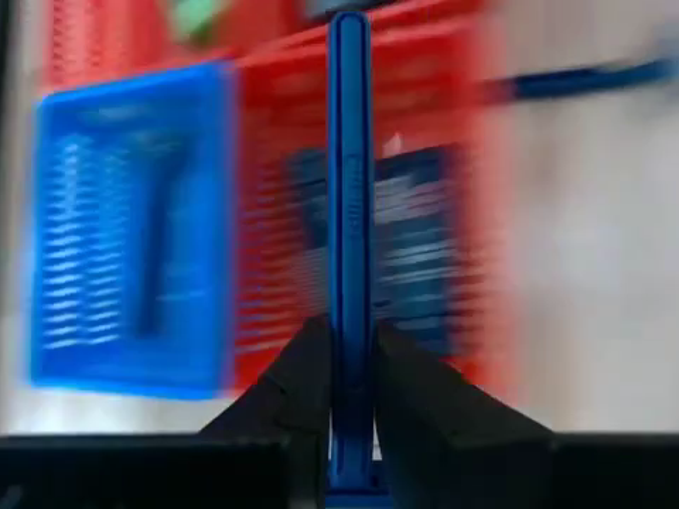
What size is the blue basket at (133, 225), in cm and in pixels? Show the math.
Physical span ~ 15.2 cm
Opposite edges: (129, 393), (136, 75)
Span in the image = sqrt((136 - 129)**2 + (393 - 75)**2) = 318 px
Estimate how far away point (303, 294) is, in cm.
23.3
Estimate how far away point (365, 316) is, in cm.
9.2
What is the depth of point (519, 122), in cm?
22.1
